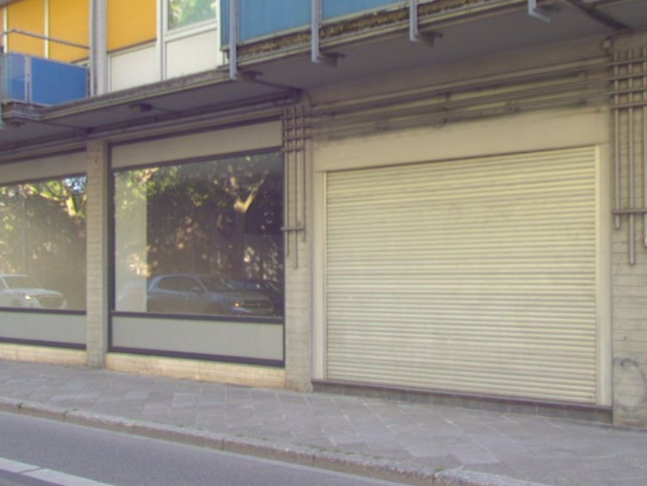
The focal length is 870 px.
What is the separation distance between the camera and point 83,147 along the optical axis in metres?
13.3

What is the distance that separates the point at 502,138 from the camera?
355 inches

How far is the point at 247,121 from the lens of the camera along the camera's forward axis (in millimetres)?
11173

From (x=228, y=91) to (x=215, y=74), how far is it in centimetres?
31

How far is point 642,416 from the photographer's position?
802 cm

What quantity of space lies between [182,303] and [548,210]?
39.8 feet

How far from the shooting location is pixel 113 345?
42.2ft

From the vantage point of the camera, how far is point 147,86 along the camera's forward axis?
494 inches

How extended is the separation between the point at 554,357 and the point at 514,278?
858 mm

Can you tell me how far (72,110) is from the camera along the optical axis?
11782 millimetres

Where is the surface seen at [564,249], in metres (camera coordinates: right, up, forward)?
(2.32, -0.06, 8.61)

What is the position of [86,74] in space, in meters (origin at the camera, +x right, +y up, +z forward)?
(-3.62, 2.49, 13.13)

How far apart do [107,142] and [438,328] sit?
20.2ft

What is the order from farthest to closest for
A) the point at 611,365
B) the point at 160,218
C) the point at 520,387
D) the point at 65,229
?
the point at 160,218, the point at 65,229, the point at 520,387, the point at 611,365

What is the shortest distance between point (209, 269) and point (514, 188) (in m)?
12.2

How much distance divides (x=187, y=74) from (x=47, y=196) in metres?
5.97

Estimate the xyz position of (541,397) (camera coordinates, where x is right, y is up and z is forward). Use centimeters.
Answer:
(214, -147, 868)

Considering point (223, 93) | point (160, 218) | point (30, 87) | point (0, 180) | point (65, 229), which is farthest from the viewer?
point (160, 218)

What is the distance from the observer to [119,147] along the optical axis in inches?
504

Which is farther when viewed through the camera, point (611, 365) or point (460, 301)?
point (460, 301)

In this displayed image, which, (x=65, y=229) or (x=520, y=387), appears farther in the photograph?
(x=65, y=229)

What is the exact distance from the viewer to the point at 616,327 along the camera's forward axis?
8.23 meters

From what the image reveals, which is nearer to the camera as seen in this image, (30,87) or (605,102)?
(605,102)
